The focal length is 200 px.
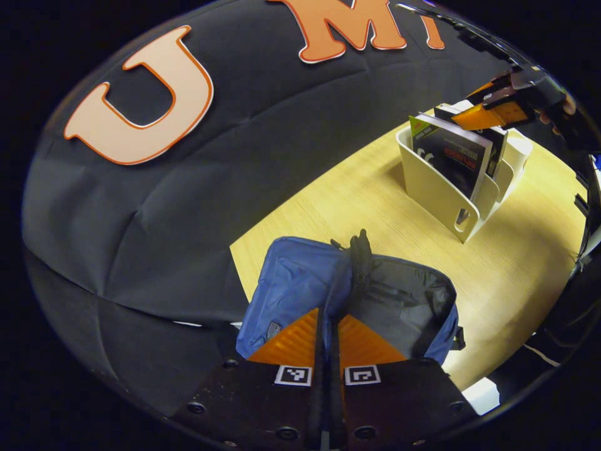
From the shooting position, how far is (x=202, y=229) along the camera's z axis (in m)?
0.559

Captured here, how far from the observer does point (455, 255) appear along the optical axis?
351mm

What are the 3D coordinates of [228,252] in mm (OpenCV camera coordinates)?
(-268, 112, 700)

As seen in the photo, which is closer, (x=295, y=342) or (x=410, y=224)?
(x=295, y=342)

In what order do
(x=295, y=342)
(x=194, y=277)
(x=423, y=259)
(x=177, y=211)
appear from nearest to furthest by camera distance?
(x=295, y=342)
(x=423, y=259)
(x=177, y=211)
(x=194, y=277)

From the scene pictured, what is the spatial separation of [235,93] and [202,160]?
18.4cm

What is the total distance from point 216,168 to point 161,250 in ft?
1.082

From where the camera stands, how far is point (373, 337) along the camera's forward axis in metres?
0.092

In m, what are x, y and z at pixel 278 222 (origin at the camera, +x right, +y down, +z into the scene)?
(-0.069, -0.010, 0.631)

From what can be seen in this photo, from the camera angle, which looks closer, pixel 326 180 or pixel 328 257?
pixel 328 257

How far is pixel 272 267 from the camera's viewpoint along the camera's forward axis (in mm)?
412

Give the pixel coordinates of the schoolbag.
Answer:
(295,285)

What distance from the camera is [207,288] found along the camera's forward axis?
2.044 ft

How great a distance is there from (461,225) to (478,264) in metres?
0.112

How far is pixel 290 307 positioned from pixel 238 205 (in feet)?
1.172

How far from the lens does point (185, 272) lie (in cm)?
56.8

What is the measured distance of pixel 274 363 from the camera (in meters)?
0.072

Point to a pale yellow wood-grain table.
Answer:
(508, 276)

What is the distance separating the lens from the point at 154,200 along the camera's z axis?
15.88 inches
